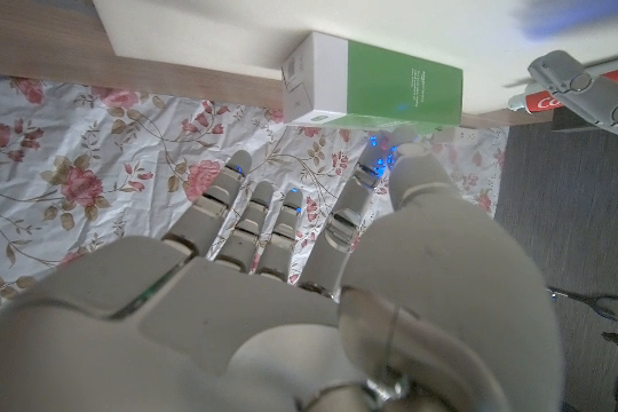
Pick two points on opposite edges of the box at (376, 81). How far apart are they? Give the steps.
Actual size ~ 21.0 cm
Opposite edges: (282, 78), (463, 85)
Size in the image = sqrt((463 - 282)**2 + (85 - 78)**2) = 181 px
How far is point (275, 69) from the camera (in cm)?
29.3
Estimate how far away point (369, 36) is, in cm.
22.4
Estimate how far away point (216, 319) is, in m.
0.060
